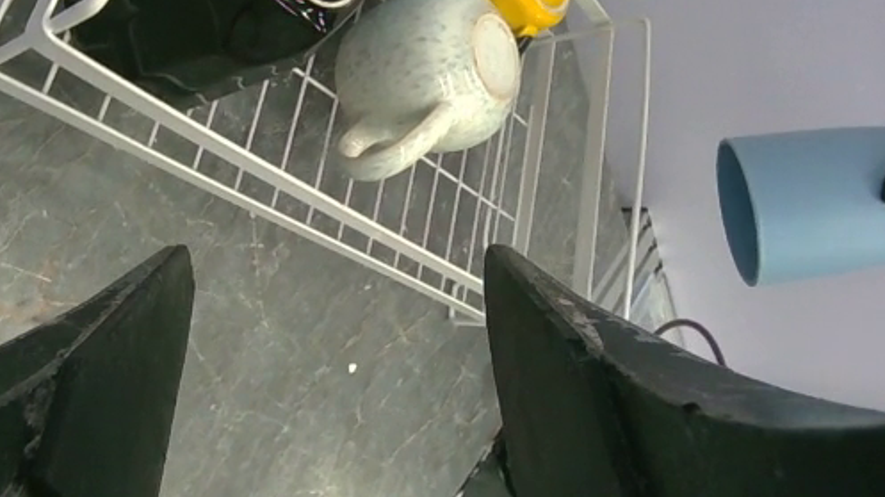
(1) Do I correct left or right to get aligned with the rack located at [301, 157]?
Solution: Left.
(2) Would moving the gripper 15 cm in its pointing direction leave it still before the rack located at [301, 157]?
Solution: Yes.
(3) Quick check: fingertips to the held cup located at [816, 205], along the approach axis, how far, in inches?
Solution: 4.1 in.
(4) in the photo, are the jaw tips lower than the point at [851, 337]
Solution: No.
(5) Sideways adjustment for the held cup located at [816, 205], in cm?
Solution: Right: 22.0 cm.
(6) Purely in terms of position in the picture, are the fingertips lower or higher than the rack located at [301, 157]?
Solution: Lower.
